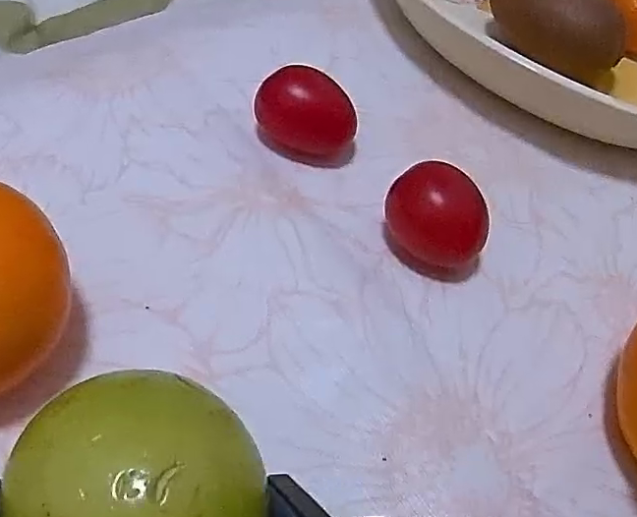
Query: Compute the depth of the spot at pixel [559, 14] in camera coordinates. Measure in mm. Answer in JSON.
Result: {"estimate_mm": 284}
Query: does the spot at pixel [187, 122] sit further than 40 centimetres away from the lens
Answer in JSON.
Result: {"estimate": false}
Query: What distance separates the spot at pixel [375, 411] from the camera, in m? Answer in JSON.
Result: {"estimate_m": 0.19}
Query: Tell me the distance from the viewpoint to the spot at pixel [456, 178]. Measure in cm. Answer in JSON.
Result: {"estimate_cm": 22}
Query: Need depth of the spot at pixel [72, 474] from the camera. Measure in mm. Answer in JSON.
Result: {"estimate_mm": 118}
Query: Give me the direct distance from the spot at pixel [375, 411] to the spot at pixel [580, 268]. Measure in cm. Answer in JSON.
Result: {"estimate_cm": 10}
